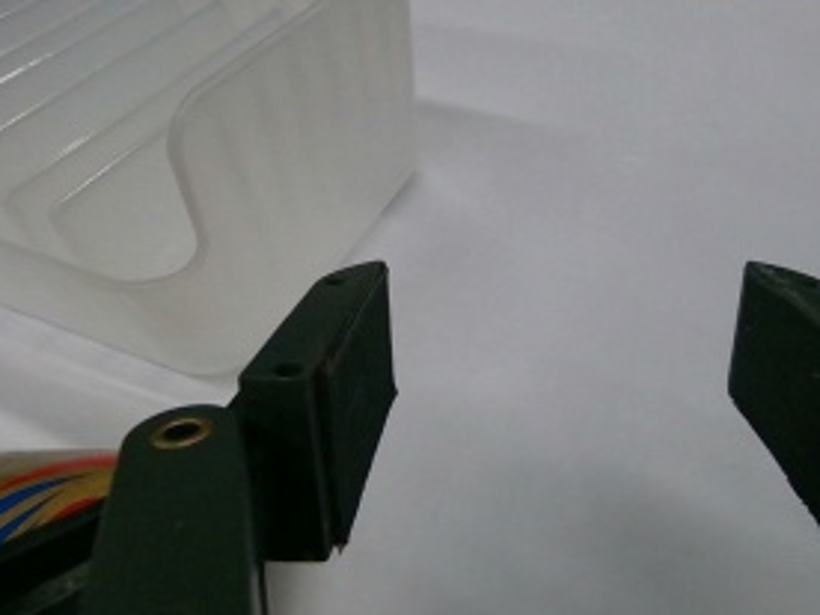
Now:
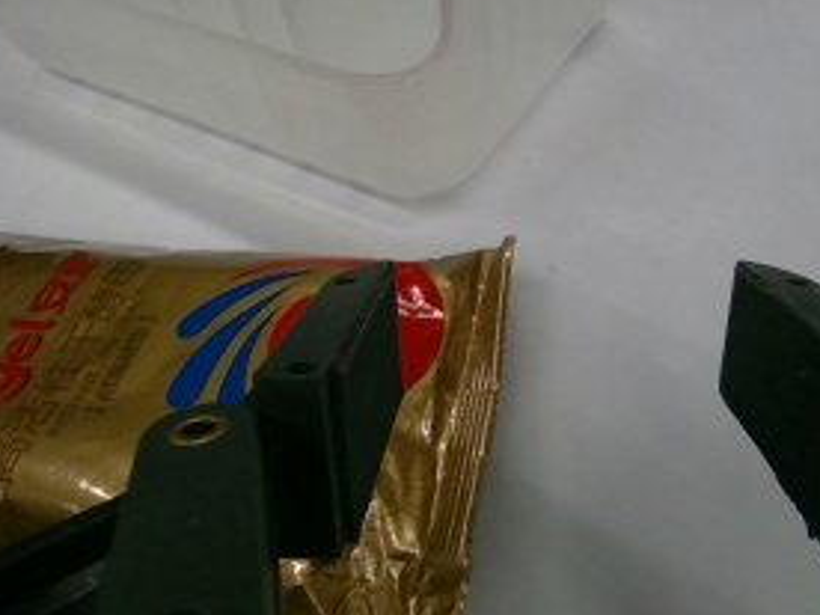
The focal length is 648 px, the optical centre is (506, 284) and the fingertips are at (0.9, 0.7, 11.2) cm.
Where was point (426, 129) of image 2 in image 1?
[207, 318]
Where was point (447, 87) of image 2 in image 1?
[219, 283]
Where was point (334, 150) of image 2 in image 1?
[126, 336]
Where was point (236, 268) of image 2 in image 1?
[1, 478]
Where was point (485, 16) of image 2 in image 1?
[253, 214]
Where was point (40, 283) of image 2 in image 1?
out of view
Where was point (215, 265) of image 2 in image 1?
out of view
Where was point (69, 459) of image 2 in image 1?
out of view
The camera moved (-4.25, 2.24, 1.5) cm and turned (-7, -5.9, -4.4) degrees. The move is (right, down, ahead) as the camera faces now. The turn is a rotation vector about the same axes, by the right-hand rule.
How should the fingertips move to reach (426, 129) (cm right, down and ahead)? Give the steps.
Same point in image 1: (207, 318)
Lens distortion: small
With the camera's turn undone = (207, 318) rotated by (7, 5.9, 4.4) degrees = (285, 219)
Shift in x = 285 - 426 = -141 px
Pixels from centre = 285 - 506 = -221 px
Depth = (focal length * move right - pixels from centre * move ahead) / shift = (648 * (-4.25) - (-221) * 1.5) / (-141) = (-2754 - (-331.5)) / (-141) = -2422.5 / (-141) = 17.2 cm
Right of the camera = (x - centre x) * depth / focal length = (426 - 506) * 17.2 / 648 = -2.1 cm
Down from the camera = (y - centre y) * depth / focal length = (129 - 284) * 17.2 / 648 = -4.1 cm
Offset = (right, down, depth) - fingertips = (-2.1, -4.1, 17.2) - (0.9, 0.7, 11.2) = (-3.0, -4.8, 6.0) cm
Between the fingers? no
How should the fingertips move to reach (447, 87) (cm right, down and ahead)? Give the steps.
Same point in image 1: (219, 283)
Lens distortion: small
With the camera's turn undone = (219, 283) rotated by (7, 5.9, 4.4) degrees = (297, 186)
Shift in x = 297 - 447 = -150 px
Pixels from centre = 297 - 506 = -209 px
Depth = (focal length * move right - pixels from centre * move ahead) / shift = (648 * (-4.25) - (-209) * 1.5) / (-150) = (-2754 - (-313.5)) / (-150) = -2440.5 / (-150) = 16.3 cm
Right of the camera = (x - centre x) * depth / focal length = (447 - 506) * 16.3 / 648 = -1.5 cm
Down from the camera = (y - centre y) * depth / focal length = (87 - 284) * 16.3 / 648 = -5.0 cm
Offset = (right, down, depth) - fingertips = (-1.5, -5.0, 16.3) - (0.9, 0.7, 11.2) = (-2.4, -5.7, 5.1) cm
Between the fingers? no
